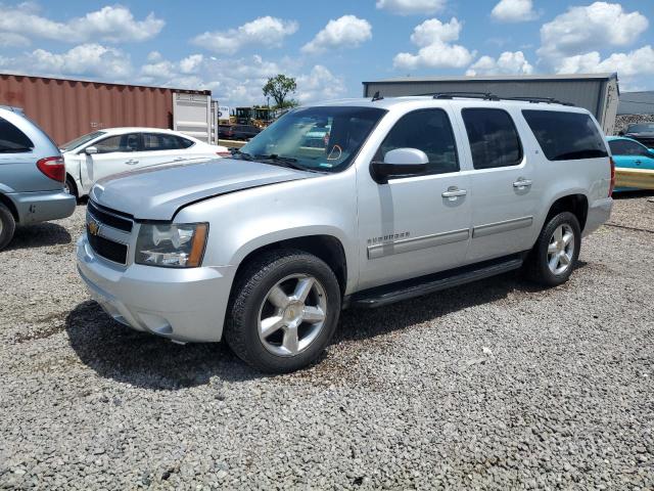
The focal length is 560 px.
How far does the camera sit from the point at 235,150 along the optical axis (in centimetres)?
486

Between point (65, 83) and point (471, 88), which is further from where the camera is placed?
point (471, 88)

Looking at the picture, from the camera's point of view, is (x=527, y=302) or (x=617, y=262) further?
(x=617, y=262)

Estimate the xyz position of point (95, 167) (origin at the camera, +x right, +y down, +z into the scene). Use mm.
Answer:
(-4103, -1386, 9859)

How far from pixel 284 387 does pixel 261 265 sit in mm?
782

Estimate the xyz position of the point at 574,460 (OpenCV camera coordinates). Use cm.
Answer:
(127, 110, 284)

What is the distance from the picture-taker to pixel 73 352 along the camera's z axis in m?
3.87

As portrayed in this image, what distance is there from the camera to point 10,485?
2.52 m

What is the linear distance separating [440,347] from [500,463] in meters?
1.40

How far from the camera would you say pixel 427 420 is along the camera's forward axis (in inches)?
124

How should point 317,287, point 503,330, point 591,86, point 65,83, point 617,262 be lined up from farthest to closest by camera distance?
point 591,86 > point 65,83 > point 617,262 > point 503,330 > point 317,287

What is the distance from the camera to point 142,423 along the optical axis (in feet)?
9.93

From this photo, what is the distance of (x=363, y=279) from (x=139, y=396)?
5.47 feet

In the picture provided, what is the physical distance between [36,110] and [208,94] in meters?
4.59

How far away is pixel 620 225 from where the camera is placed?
961cm

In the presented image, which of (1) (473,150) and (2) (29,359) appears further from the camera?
(1) (473,150)

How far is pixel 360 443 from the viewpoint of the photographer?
2.93m

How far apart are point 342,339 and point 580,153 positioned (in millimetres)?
3248

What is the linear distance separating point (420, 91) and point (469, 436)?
37679 millimetres

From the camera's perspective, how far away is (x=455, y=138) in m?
4.47

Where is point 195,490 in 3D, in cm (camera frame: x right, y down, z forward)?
(-60, 111, 253)

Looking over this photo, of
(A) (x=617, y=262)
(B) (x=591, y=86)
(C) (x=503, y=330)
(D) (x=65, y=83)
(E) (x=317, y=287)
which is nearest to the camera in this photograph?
(E) (x=317, y=287)

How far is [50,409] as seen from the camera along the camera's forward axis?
3137 millimetres
